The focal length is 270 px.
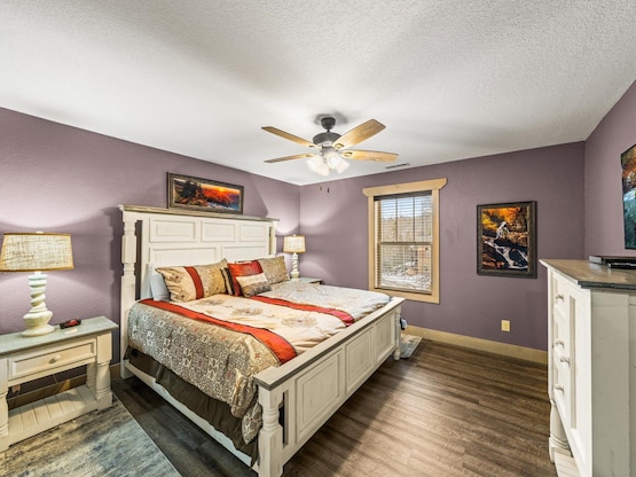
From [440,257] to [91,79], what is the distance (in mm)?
3894

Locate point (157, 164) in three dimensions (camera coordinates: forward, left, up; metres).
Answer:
(3.16, 1.85, 0.85)

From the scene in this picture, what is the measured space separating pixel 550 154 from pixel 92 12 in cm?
399

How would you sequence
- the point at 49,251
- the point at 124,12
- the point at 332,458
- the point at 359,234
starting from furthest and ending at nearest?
1. the point at 359,234
2. the point at 49,251
3. the point at 332,458
4. the point at 124,12

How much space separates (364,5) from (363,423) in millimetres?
2606

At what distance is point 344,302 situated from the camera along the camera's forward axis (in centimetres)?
268

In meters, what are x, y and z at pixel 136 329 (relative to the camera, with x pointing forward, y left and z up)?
(2.56, 1.70, -0.86)

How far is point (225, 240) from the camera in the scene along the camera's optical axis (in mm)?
3680

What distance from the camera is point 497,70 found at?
1629mm

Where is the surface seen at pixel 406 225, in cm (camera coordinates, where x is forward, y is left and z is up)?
(398, -135, 19)

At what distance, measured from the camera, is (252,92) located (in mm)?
1936

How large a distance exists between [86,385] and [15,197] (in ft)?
5.73

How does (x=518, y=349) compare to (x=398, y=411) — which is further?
(x=518, y=349)

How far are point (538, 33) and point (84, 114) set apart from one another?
324cm

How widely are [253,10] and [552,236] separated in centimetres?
350

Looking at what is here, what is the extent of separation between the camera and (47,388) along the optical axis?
7.86 ft

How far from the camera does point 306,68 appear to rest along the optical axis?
164 cm

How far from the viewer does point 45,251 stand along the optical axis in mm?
2059

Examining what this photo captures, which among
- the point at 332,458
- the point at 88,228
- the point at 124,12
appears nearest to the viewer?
the point at 124,12

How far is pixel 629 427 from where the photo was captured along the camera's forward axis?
80 centimetres

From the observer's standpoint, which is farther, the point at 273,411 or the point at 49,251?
the point at 49,251

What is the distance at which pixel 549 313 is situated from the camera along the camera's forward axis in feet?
4.97

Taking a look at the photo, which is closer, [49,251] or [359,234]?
[49,251]
